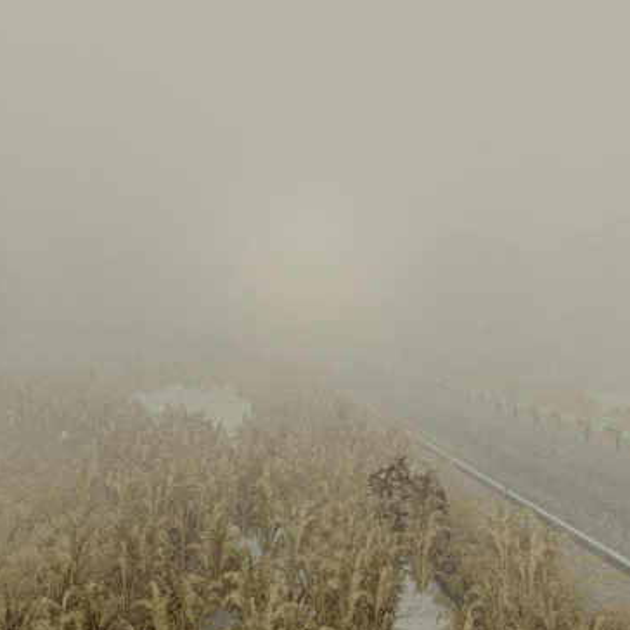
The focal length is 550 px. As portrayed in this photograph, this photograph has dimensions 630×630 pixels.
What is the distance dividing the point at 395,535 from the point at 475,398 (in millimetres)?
29457

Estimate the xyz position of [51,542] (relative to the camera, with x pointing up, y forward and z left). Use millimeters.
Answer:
(-5065, 12483, 5837)

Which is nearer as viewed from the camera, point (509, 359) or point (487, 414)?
point (487, 414)

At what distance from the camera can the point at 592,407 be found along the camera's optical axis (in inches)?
1154

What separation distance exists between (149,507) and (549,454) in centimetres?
1473

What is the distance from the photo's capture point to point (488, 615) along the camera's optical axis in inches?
337

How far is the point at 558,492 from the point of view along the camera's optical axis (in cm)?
1593

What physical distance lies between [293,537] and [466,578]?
350 centimetres

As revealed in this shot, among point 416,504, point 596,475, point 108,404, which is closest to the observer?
point 416,504

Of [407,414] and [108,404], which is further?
[407,414]

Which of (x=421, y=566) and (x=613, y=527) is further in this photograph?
(x=613, y=527)

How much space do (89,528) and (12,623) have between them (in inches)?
239

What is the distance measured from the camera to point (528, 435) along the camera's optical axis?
24.1 metres

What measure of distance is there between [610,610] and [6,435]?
20538 mm

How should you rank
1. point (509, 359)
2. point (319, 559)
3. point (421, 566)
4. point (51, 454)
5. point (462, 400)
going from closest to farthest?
point (319, 559), point (421, 566), point (51, 454), point (462, 400), point (509, 359)

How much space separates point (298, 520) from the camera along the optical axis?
1108 cm

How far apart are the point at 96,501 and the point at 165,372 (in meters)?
26.6

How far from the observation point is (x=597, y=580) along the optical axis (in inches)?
425
